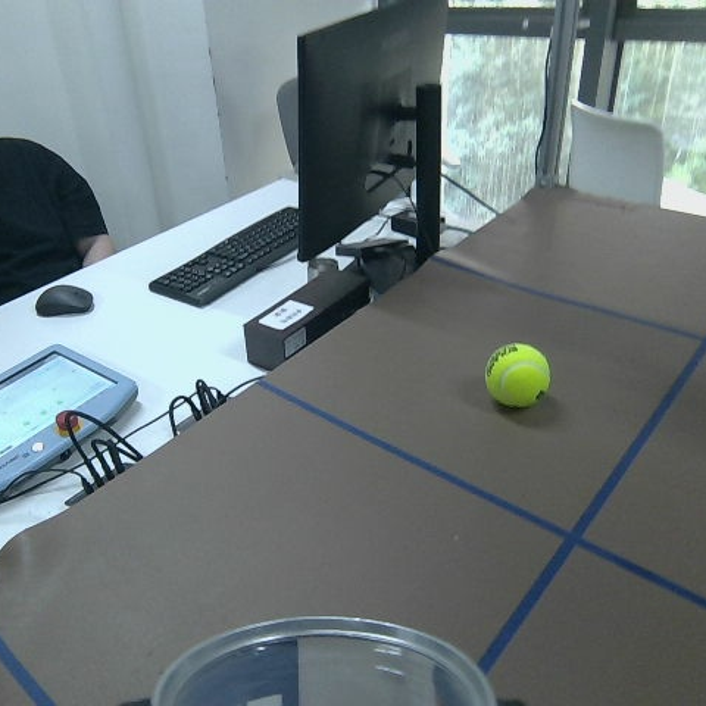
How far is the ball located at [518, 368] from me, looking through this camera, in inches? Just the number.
28.8
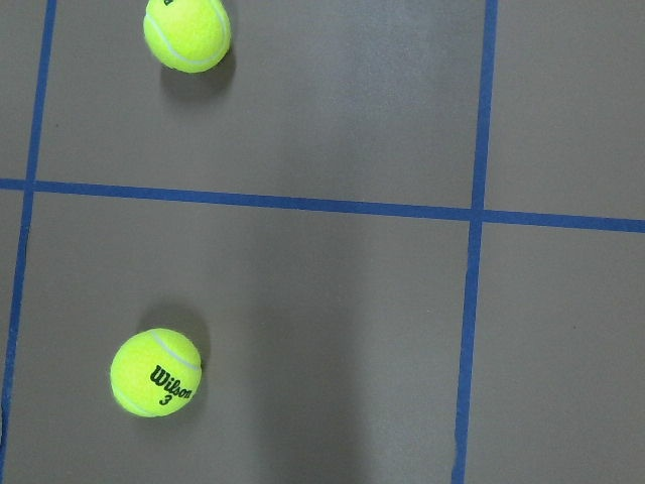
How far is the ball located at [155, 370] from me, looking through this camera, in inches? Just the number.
13.6
